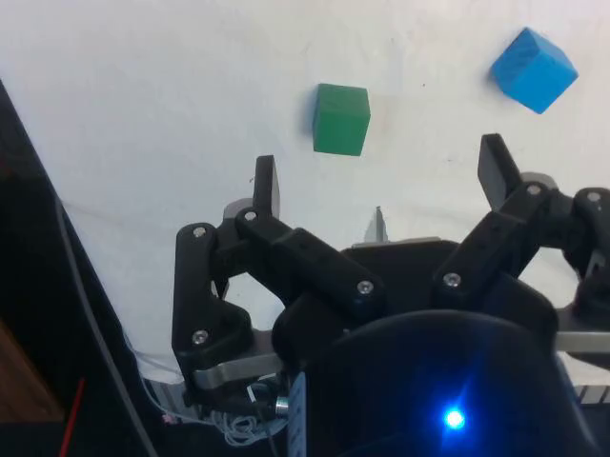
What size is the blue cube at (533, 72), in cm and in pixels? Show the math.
True span: about 7.0 cm
Edge pixels: (505, 47), (559, 95)
Apparent span = sqrt((559 - 505)^2 + (95 - 47)^2) = 72 px
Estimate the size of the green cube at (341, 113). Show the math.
True span: about 6.7 cm
Edge pixels: (337, 153), (345, 86)
Apparent span = sqrt((345 - 337)^2 + (153 - 86)^2) = 67 px
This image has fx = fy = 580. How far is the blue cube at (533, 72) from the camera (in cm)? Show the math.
Distance = focal length * true span / apparent span = 580 * 7.0 / 72 = 56.4 cm
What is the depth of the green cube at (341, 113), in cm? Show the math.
Distance = focal length * true span / apparent span = 580 * 6.7 / 67 = 58.0 cm
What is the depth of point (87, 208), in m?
0.705
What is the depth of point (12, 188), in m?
1.350
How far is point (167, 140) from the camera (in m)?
0.634
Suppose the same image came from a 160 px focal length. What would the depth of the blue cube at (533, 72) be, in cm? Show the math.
Distance = focal length * true span / apparent span = 160 * 7.0 / 72 = 15.6 cm
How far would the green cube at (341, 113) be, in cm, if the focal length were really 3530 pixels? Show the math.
Distance = focal length * true span / apparent span = 3530 * 6.7 / 67 = 353.0 cm
